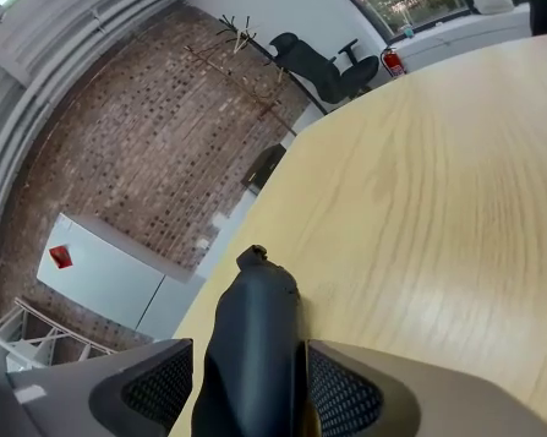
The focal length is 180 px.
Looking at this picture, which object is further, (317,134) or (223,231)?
(223,231)

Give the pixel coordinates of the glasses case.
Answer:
(250, 395)

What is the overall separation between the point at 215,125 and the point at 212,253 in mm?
1293

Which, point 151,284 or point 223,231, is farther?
point 223,231

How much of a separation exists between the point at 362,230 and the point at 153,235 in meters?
1.800

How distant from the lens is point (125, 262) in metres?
0.930

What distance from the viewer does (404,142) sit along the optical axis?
158 mm

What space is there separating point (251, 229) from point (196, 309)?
16.6 cm

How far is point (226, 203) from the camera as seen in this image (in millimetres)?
1831

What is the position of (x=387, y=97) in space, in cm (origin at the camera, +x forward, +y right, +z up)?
(23.2, 16.4, 17.6)

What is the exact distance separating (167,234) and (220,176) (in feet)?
2.506

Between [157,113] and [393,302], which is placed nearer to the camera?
[393,302]

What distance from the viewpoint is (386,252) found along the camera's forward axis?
0.112 metres

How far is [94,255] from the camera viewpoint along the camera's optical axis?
0.828 metres

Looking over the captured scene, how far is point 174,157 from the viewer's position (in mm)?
1562

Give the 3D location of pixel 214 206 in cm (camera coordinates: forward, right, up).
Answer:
(177.2, -57.2, 12.9)

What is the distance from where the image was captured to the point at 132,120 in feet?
4.428

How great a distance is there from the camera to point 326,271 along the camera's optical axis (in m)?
0.140
